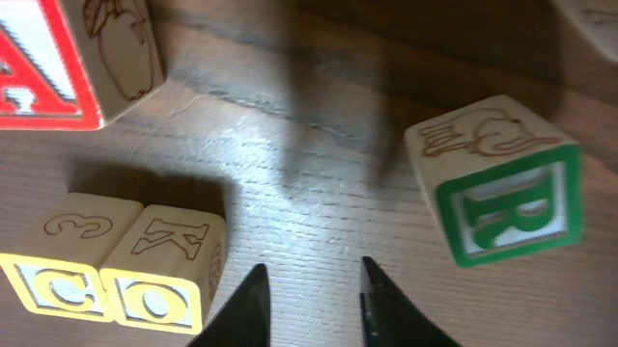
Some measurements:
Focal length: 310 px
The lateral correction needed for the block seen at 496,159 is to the right.
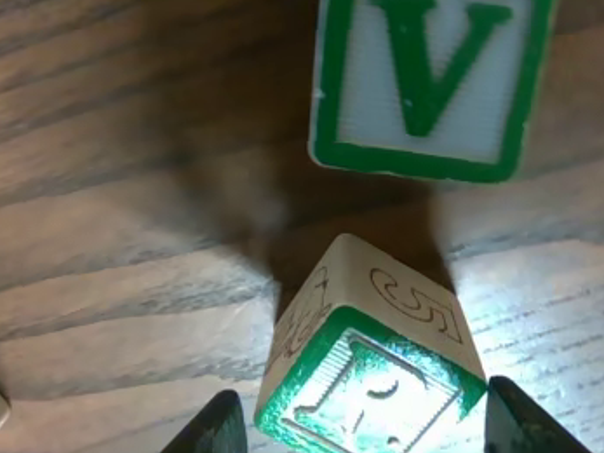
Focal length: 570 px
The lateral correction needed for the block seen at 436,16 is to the right.
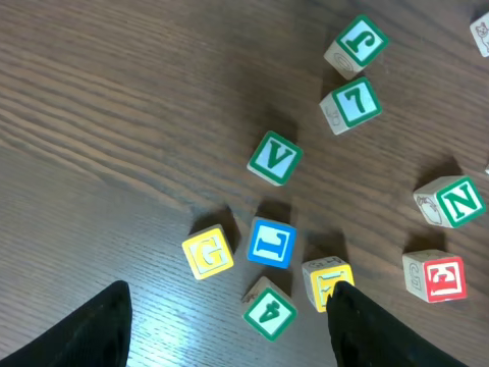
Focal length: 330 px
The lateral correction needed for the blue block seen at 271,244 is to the right.
